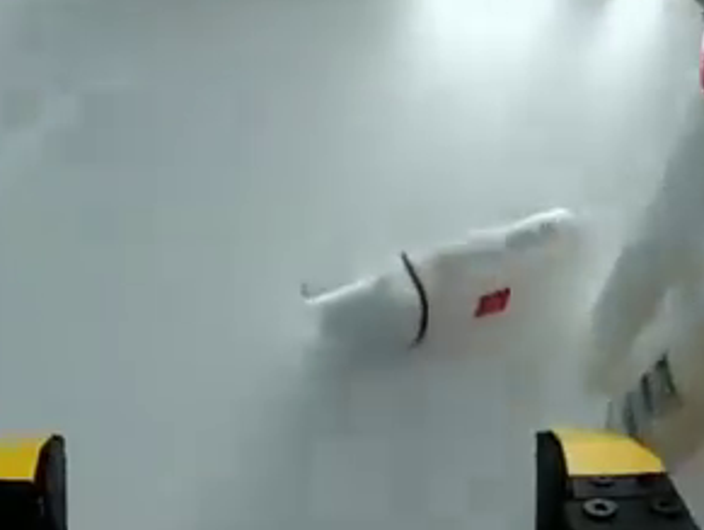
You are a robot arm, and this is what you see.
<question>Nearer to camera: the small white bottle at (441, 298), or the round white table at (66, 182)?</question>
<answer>the small white bottle</answer>
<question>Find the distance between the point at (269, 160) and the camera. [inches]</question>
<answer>~11.1 in</answer>
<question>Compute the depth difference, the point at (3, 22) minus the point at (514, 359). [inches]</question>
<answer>~12.1 in</answer>
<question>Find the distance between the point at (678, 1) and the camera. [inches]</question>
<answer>~20.5 in</answer>
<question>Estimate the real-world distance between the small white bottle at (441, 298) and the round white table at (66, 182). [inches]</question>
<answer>~9.0 in</answer>
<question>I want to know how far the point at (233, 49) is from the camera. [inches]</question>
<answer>~15.1 in</answer>
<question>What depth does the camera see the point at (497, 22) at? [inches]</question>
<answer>~16.5 in</answer>
